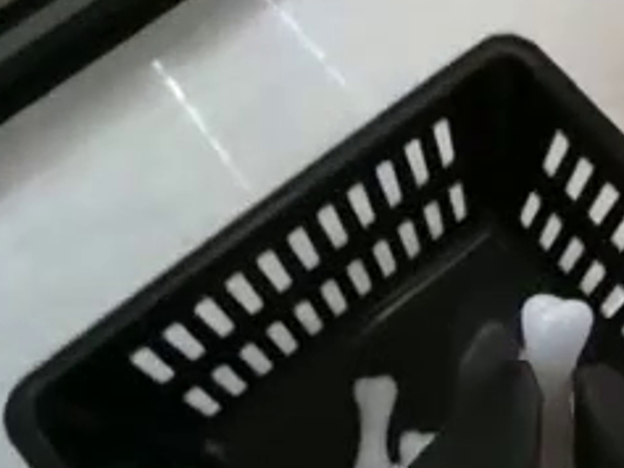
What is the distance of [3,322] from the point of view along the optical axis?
21.3 cm

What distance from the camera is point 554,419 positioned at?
8.8cm

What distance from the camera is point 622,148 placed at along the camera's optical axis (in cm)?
14.5

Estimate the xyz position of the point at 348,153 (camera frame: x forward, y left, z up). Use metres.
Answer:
(0.153, -0.007, 0.014)

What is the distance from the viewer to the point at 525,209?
18.8cm

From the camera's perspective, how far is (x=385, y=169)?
0.177m

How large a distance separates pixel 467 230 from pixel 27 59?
113 mm

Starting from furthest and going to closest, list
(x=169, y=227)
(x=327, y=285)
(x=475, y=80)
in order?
(x=169, y=227), (x=327, y=285), (x=475, y=80)

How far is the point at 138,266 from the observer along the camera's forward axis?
8.33 inches

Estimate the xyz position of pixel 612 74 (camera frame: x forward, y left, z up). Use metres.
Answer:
(0.208, -0.076, 0.041)

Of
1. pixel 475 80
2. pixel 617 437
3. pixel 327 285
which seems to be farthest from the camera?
pixel 327 285

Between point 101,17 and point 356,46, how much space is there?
0.062 meters

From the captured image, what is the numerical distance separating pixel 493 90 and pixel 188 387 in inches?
3.22

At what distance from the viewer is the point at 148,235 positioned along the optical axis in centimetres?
21.4

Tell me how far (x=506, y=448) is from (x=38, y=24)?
17.7 centimetres

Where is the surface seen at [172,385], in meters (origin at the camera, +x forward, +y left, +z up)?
(0.167, 0.025, -0.029)

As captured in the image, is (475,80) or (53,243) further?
(53,243)

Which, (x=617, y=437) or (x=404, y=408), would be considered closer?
(x=617, y=437)

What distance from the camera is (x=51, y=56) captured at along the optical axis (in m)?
0.223

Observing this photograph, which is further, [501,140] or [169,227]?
[169,227]

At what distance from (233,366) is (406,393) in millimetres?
39

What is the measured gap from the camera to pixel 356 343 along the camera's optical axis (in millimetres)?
192

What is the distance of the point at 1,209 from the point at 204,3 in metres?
0.072
